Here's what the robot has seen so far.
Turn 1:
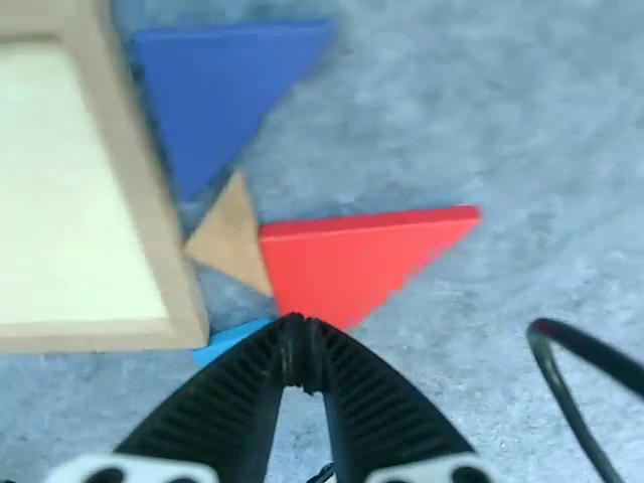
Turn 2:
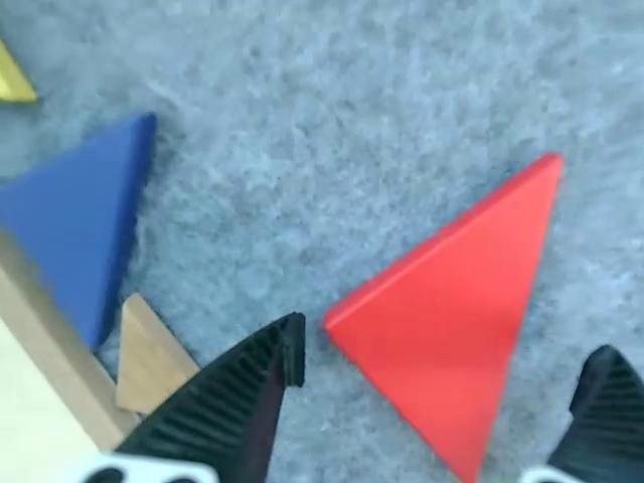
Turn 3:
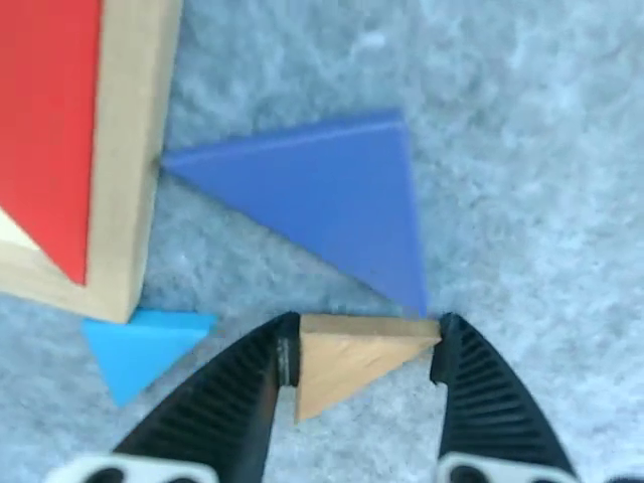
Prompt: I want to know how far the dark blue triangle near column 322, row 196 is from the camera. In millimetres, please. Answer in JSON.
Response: {"value_mm": 88}

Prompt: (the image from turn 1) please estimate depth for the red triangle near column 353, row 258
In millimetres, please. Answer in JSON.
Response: {"value_mm": 145}

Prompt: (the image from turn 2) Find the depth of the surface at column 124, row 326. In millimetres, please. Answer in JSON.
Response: {"value_mm": 120}

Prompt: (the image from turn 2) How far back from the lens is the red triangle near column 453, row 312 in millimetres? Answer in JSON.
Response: {"value_mm": 111}

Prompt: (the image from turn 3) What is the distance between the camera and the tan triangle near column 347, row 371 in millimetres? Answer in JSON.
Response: {"value_mm": 115}

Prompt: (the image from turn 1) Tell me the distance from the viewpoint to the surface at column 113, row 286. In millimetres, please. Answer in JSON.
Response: {"value_mm": 157}

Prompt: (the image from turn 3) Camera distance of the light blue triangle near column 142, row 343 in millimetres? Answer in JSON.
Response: {"value_mm": 116}

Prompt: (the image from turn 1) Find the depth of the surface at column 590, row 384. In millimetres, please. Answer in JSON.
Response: {"value_mm": 198}

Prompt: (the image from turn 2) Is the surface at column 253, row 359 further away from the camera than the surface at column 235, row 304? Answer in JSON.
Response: {"value": false}

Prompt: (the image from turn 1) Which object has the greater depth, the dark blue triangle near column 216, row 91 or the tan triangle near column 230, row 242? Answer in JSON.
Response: {"value": "tan triangle"}

